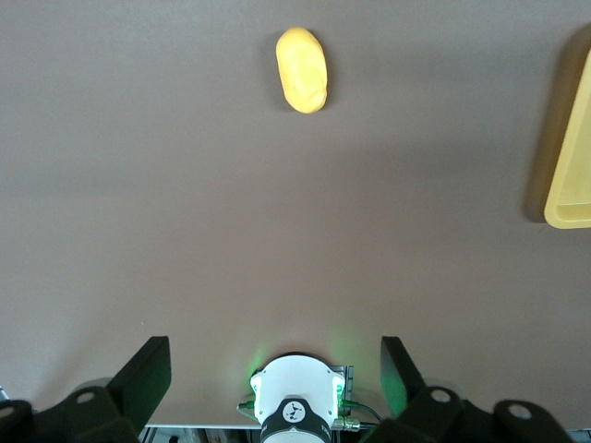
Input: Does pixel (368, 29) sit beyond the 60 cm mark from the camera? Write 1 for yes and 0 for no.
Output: 0
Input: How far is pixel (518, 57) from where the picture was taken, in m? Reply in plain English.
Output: Pixel (518, 57) sits 0.417 m from the camera.
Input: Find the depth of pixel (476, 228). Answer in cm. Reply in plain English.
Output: The camera sees pixel (476, 228) at a depth of 52.6 cm.
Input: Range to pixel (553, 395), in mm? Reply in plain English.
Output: Pixel (553, 395) has a depth from the camera of 687 mm.
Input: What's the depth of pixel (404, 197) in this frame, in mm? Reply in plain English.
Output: From the viewpoint of this photo, pixel (404, 197) is 509 mm away.
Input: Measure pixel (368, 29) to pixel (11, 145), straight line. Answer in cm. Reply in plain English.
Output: A straight line from pixel (368, 29) to pixel (11, 145) would be 50.2 cm long.
